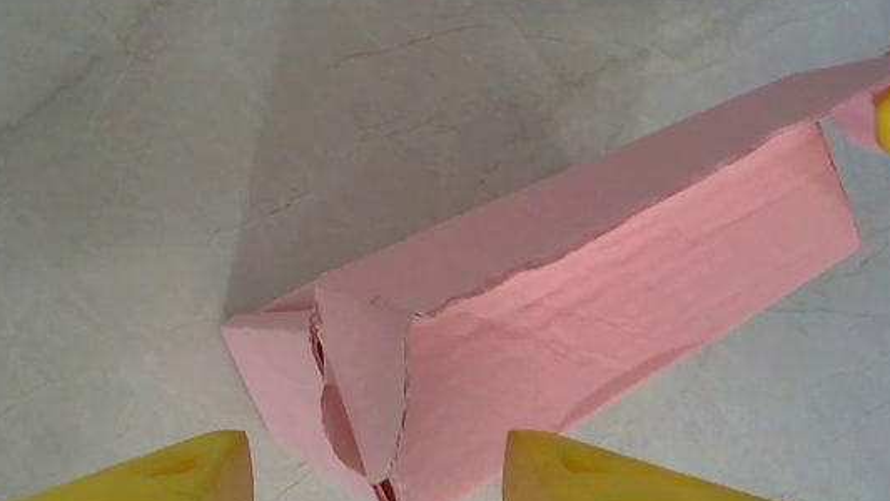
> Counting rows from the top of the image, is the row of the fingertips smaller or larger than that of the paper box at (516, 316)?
The row number is larger for the fingertips.
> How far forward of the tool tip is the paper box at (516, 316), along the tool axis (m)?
Roughly 0.041m.
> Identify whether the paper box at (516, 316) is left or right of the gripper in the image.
Pretty sure it's right.
